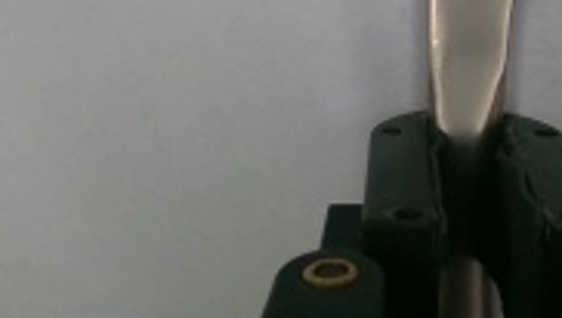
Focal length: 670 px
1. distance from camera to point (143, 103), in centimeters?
10.6 cm.
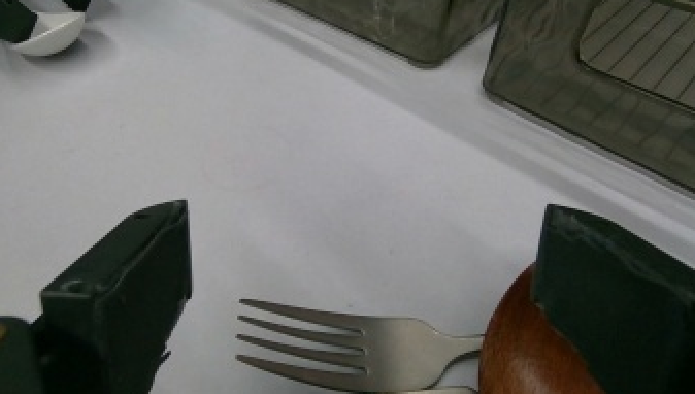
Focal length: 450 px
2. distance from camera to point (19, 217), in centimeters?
17.1 cm.
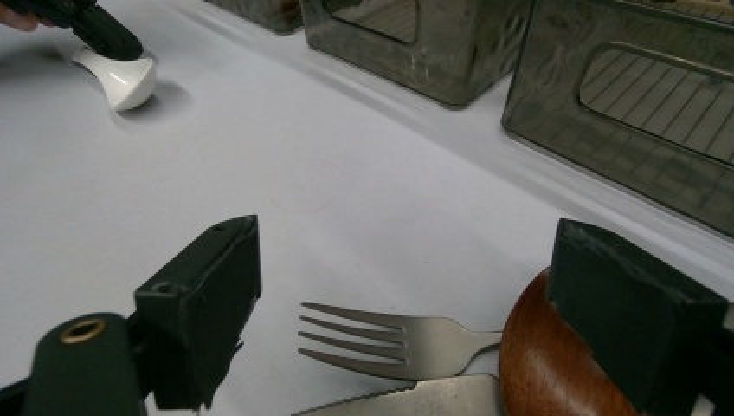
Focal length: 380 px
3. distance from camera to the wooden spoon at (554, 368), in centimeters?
10.9 cm.
